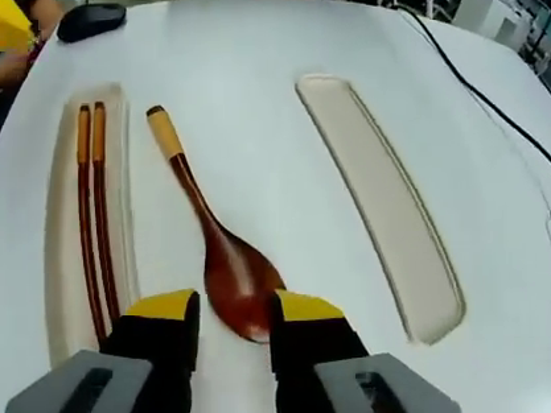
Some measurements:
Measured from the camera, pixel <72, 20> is 8.4in away.
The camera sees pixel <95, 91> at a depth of 7.8in.
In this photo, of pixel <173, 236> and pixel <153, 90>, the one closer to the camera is pixel <173, 236>.
